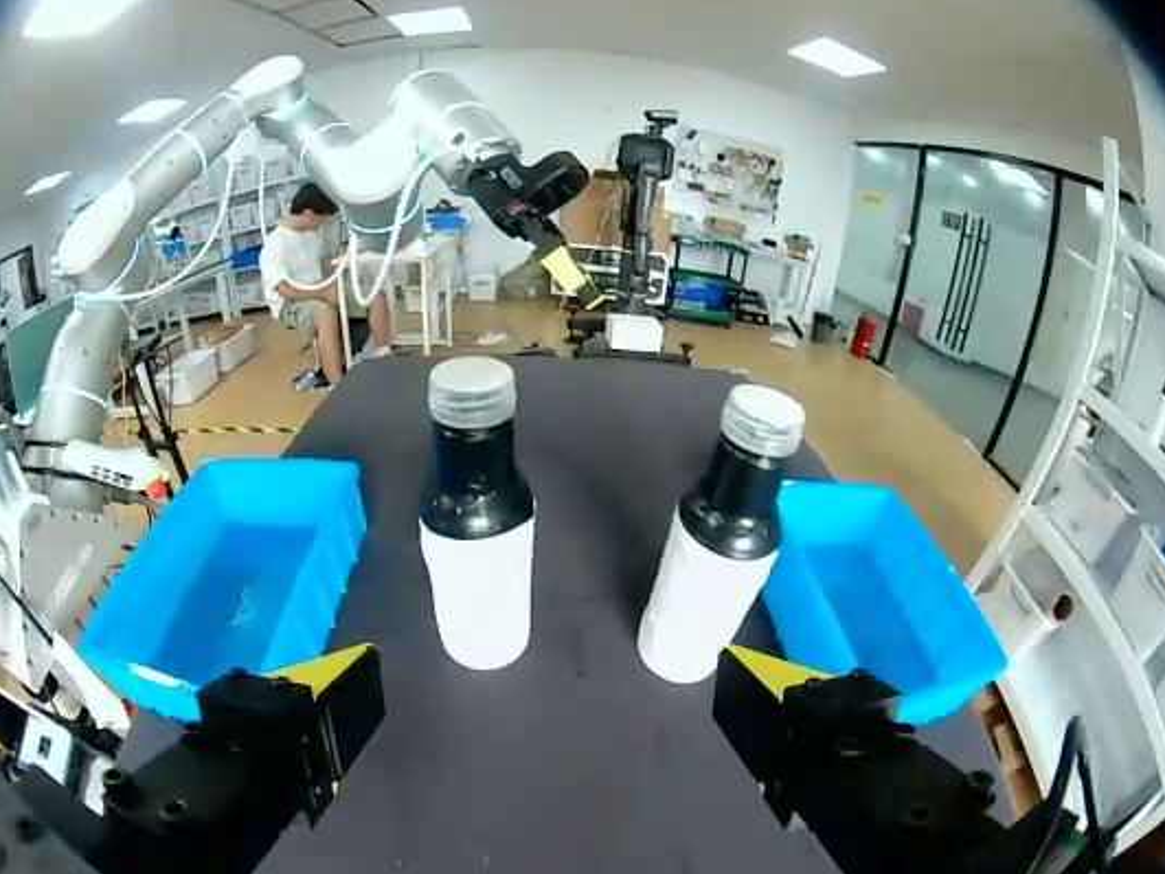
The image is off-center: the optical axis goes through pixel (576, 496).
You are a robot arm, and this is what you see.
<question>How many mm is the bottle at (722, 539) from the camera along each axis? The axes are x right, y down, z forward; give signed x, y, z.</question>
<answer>79, 24, 229</answer>
